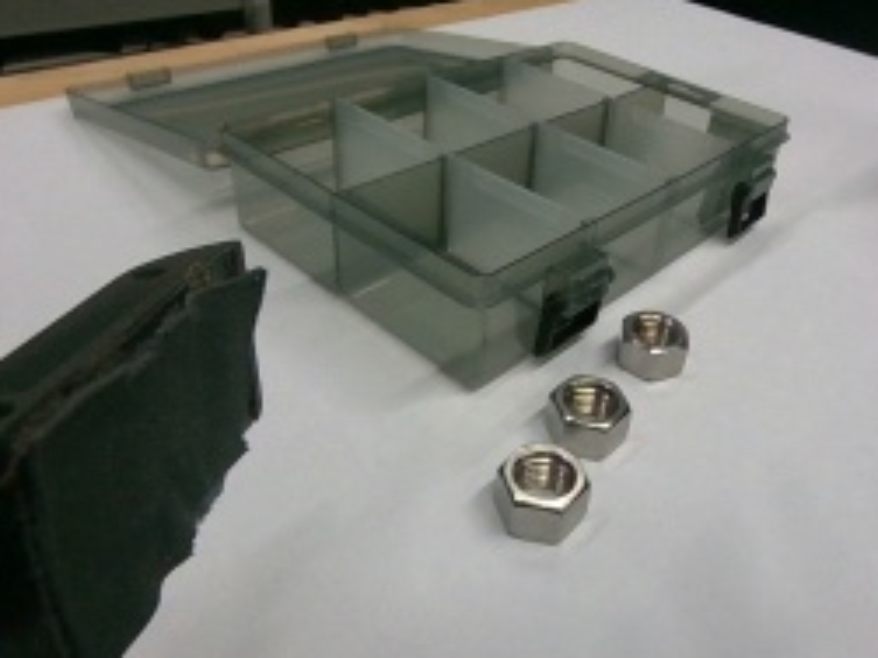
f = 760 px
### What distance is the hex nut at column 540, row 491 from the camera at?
~18.5 cm

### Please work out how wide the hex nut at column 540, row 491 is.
~2.3 cm

